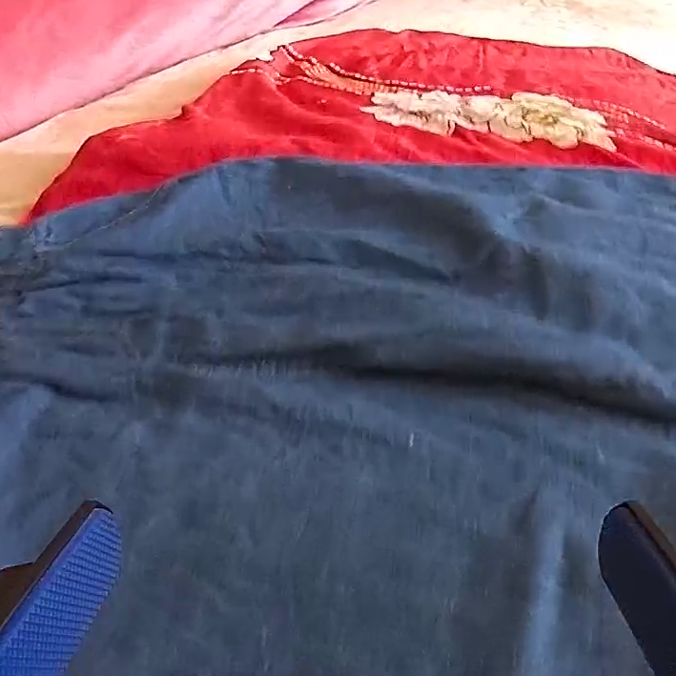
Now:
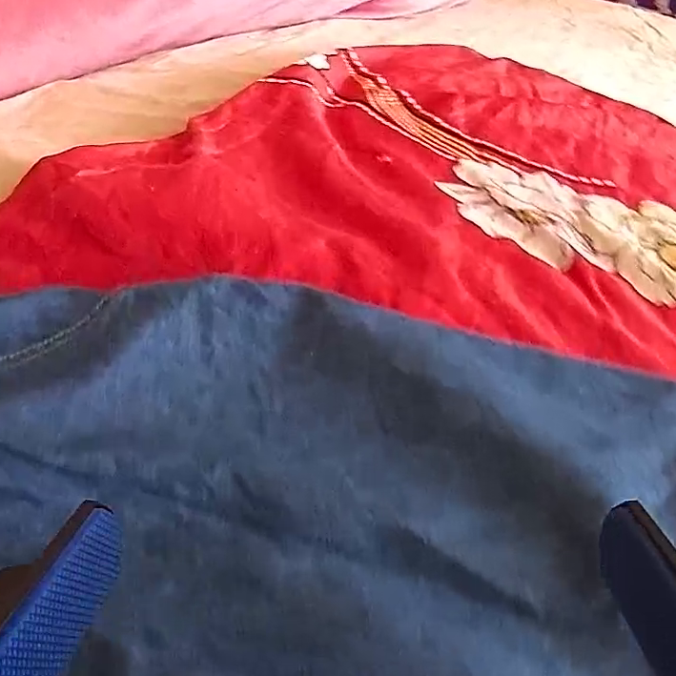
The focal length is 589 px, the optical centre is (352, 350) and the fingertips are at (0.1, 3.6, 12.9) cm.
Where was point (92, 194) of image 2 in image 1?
[133, 145]
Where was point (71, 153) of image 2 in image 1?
[108, 131]
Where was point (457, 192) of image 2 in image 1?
[373, 109]
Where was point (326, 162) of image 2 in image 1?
[282, 108]
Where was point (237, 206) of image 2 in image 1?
[230, 134]
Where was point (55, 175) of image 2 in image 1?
[103, 142]
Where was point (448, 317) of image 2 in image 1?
[369, 159]
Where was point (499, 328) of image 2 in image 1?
[402, 161]
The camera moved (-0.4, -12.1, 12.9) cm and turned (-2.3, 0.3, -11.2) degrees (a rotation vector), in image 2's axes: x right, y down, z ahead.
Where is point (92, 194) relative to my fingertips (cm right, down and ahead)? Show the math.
Same point in image 1: (133, 145)
Lens distortion: too large to triangulate
Depth: about 25.9 cm
Right of the camera: about -12.6 cm
Down from the camera: about -7.6 cm
From the fingertips = (right, down, depth) - fingertips = (-12.6, -7.6, 25.9) - (0.1, 3.6, 12.9) = (-12.7, -11.2, 13.0) cm
Between the fingers? no
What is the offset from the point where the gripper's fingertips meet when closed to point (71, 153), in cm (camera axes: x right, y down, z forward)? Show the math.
Same point in image 1: (108, 131)
Lens distortion: too large to triangulate
Depth: about 28.1 cm
Right of the camera: about -15.3 cm
Down from the camera: about -10.7 cm
From the fingertips = (right, down, depth) - fingertips = (-15.3, -10.7, 28.1) - (0.1, 3.6, 12.9) = (-15.4, -14.3, 15.2) cm
Between the fingers? no
